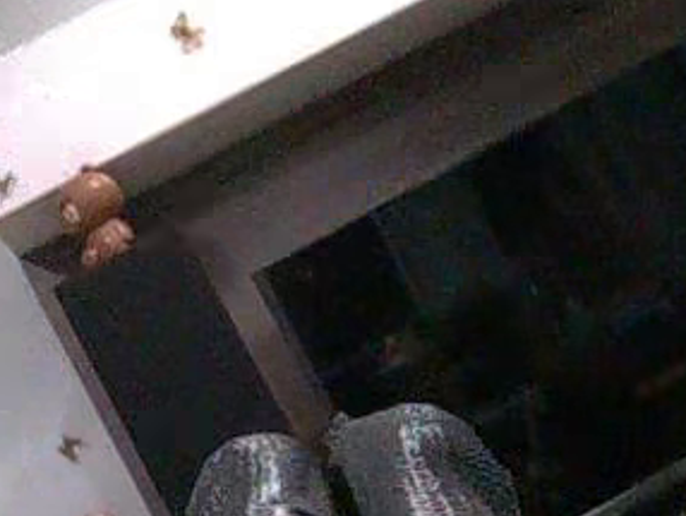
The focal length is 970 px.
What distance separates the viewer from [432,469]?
81 millimetres

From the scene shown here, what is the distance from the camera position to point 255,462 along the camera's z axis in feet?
0.27

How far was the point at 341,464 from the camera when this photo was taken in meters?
0.09

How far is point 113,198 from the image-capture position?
4.368 ft

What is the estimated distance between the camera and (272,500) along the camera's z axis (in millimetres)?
76
